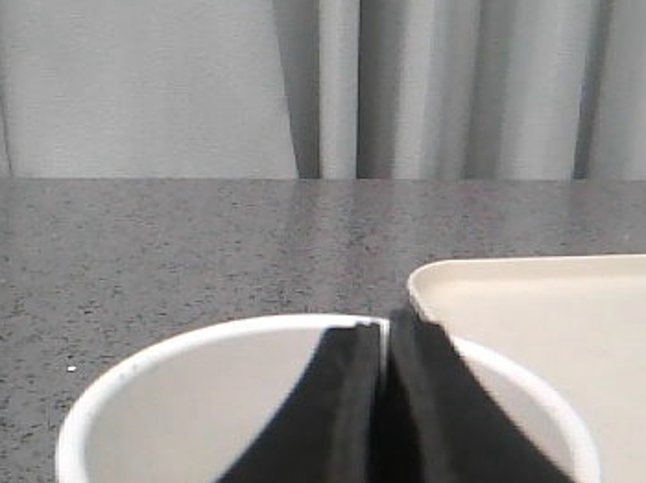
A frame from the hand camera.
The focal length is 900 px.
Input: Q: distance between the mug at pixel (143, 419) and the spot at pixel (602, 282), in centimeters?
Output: It's about 33.8 cm.
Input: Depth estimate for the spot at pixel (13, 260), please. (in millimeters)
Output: I'd estimate 478 mm.
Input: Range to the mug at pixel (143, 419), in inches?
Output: Looks like 7.2 in.
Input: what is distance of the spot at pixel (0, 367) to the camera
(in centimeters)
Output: The depth is 37.0 cm.
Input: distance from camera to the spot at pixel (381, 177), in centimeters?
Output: Roughly 69.1 cm.
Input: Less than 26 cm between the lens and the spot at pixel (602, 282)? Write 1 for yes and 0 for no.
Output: 0
